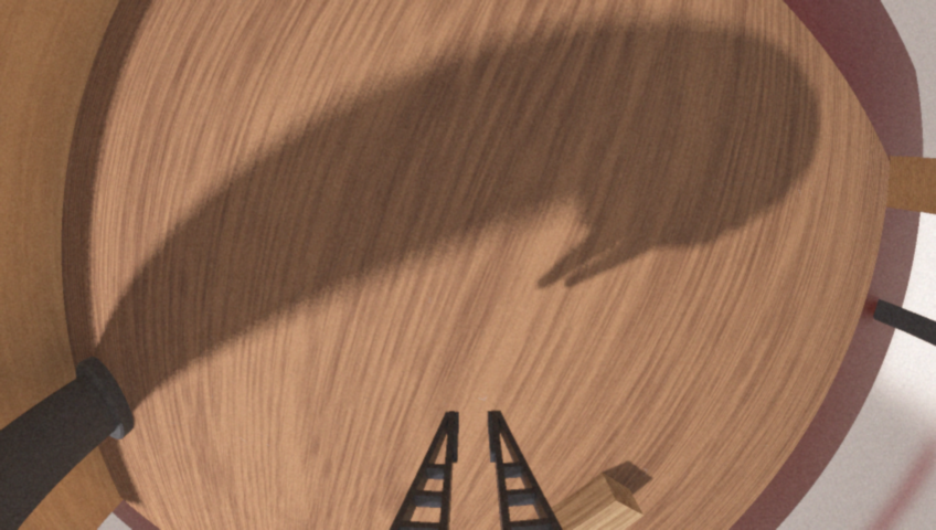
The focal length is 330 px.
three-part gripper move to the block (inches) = right 3.5, down 5.1, forward 1.9
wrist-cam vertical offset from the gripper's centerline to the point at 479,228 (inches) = up 2.1
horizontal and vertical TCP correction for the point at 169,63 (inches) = left 8.1, up 6.9
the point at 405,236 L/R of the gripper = left
